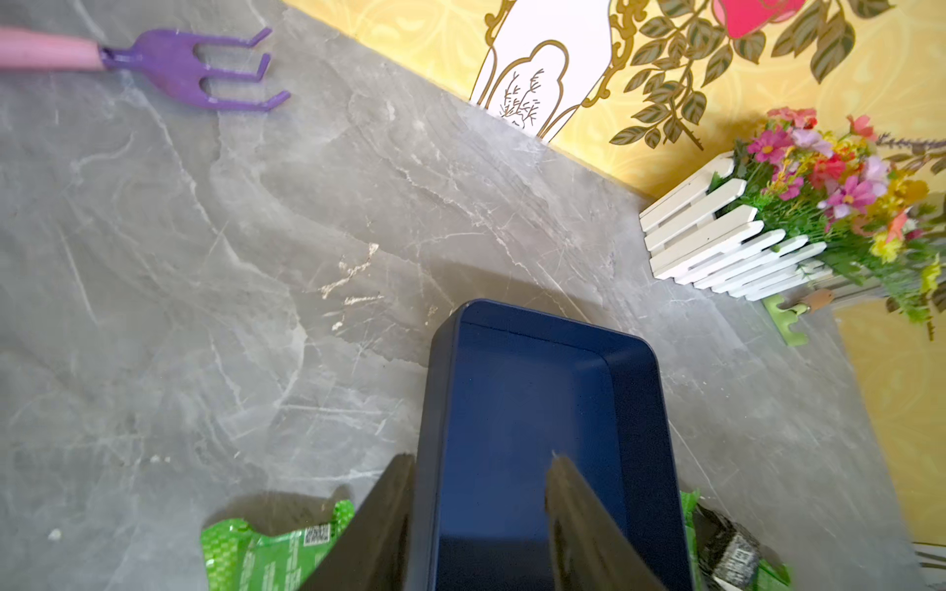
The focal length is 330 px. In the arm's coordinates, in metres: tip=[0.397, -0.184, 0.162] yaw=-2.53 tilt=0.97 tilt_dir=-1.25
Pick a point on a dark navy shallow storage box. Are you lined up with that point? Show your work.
Dark navy shallow storage box: at (540, 384)
Going straight down, the gripper lands at: (385, 460)
Error right in the picture ~ 0.127 m
Error up in the picture ~ 0.056 m
Picture right, in the arm's axes = (cos(yaw), sin(yaw)) = (cos(-2.53), sin(-2.53)) = (-0.819, -0.574)
Picture up, in the arm's axes = (-sin(yaw), cos(yaw)) = (0.574, -0.819)
Move = error right * picture right + error up * picture up = 0.127 * (-0.819, -0.574) + 0.056 * (0.574, -0.819) = (-0.072, -0.119) m
Goal = tip + move = (0.397, -0.184) + (-0.072, -0.119) = (0.325, -0.303) m
Distance to move = sqrt((-0.072)**2 + (-0.119)**2) = 0.139 m
Lined up (within 0.02 m)? 0.139 >= 0.02, so no
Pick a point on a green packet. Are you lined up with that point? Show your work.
Green packet: at (251, 561)
Going straight down, the gripper lands at: (385, 460)
Error right in the picture ~ -0.067 m
Error up in the picture ~ -0.043 m
Picture right, in the arm's axes = (cos(yaw), sin(yaw)) = (cos(-2.53), sin(-2.53)) = (-0.819, -0.574)
Picture up, in the arm's axes = (-sin(yaw), cos(yaw)) = (0.574, -0.819)
Move = error right * picture right + error up * picture up = -0.067 * (-0.819, -0.574) + (-0.043) * (0.574, -0.819) = (0.030, 0.074) m
Goal = tip + move = (0.397, -0.184) + (0.030, 0.074) = (0.427, -0.110) m
Distance to move = sqrt(0.030**2 + 0.074**2) = 0.080 m
Lined up (within 0.02 m)? 0.080 >= 0.02, so no
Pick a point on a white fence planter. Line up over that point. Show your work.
White fence planter: at (714, 253)
Going straight down, the gripper lands at: (385, 460)
Error right in the picture ~ 0.329 m
Error up in the picture ~ 0.193 m
Picture right, in the arm's axes = (cos(yaw), sin(yaw)) = (cos(-2.53), sin(-2.53)) = (-0.819, -0.574)
Picture up, in the arm's axes = (-sin(yaw), cos(yaw)) = (0.574, -0.819)
Move = error right * picture right + error up * picture up = 0.329 * (-0.819, -0.574) + 0.193 * (0.574, -0.819) = (-0.159, -0.347) m
Goal = tip + move = (0.397, -0.184) + (-0.159, -0.347) = (0.238, -0.531) m
Distance to move = sqrt((-0.159)**2 + (-0.347)**2) = 0.382 m
Lined up to begin with (within 0.02 m)? 0.382 >= 0.02, so no
